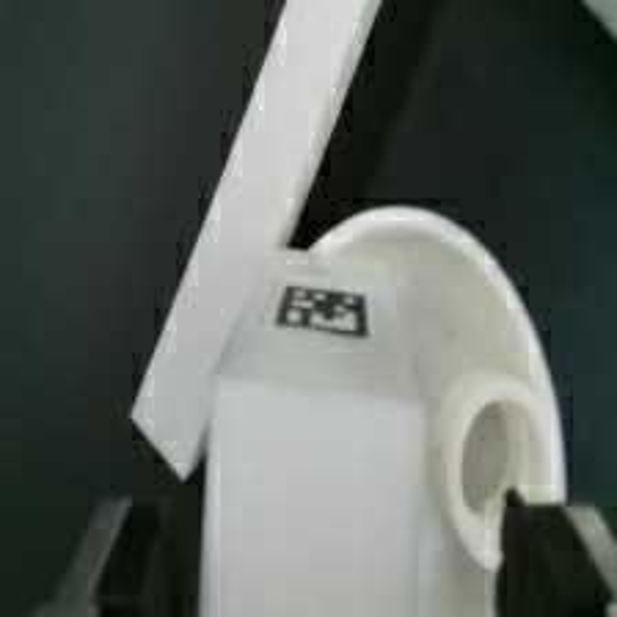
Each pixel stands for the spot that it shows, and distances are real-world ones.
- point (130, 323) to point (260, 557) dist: 4 inches
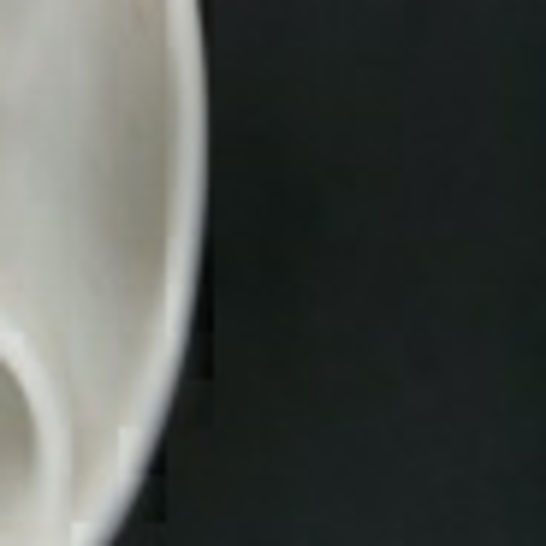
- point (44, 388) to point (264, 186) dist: 2 inches
